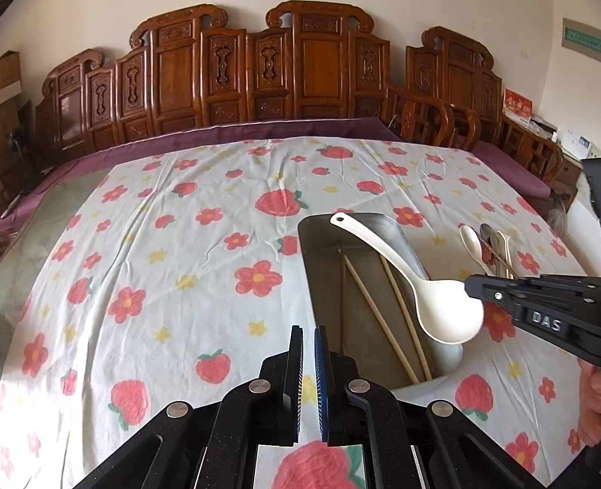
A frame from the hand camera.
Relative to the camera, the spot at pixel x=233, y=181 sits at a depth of 48.1 cm.
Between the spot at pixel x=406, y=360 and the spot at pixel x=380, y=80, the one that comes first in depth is the spot at pixel x=406, y=360.
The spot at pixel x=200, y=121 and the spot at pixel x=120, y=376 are 122.9 cm apart.
